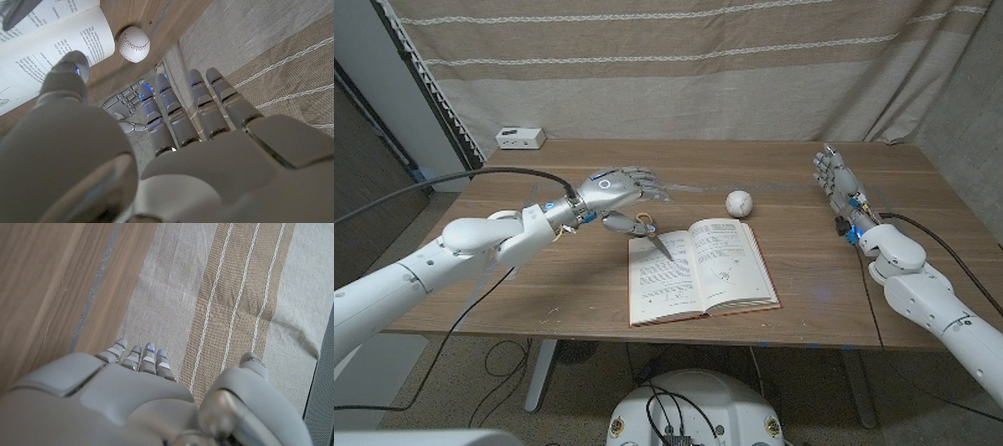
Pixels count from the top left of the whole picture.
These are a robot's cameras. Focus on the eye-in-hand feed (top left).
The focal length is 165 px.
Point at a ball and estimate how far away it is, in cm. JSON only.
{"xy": [135, 43], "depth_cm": 35.9}
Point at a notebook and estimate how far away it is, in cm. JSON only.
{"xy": [4, 51], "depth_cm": 19.1}
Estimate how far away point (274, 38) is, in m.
0.501
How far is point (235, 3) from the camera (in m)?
0.538
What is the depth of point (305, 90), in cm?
49.7
